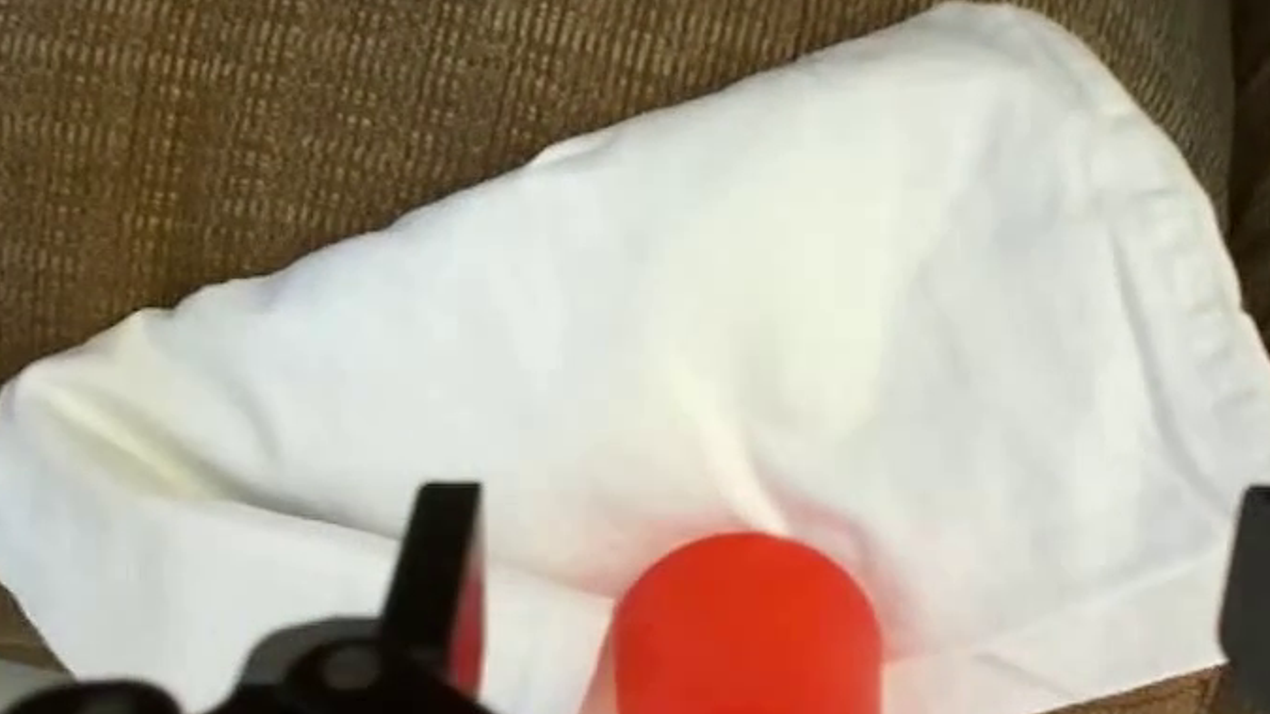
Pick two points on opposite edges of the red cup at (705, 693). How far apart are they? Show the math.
Physical span: about 7.1 cm
Edges: (605, 691), (880, 699)
Span in the image = sqrt((880 - 605)^2 + (699 - 691)^2) = 275 px
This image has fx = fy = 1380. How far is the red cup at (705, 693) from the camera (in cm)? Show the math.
Depth = focal length * physical span / span in the image = 1380 * 7.1 / 275 = 35.6 cm
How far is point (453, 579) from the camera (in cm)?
13.2
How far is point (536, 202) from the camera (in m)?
0.355
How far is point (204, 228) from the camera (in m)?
0.376
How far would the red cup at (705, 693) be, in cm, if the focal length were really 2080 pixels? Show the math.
Depth = focal length * physical span / span in the image = 2080 * 7.1 / 275 = 53.7 cm
